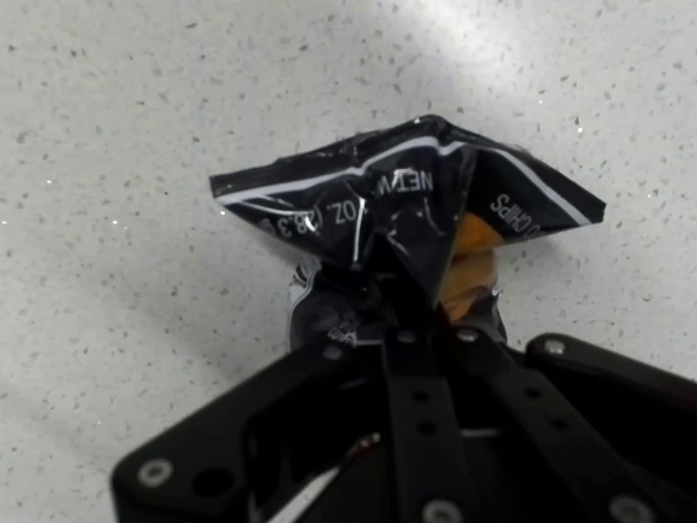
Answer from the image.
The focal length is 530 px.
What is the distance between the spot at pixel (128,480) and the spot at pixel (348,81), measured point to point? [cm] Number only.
15.4
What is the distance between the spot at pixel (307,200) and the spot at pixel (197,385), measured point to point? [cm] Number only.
12.4
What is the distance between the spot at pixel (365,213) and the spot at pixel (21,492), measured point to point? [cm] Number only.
21.5
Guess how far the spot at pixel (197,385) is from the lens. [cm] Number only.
22.5
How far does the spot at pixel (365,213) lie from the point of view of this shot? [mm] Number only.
139
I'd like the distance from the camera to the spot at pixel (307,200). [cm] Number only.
13.7
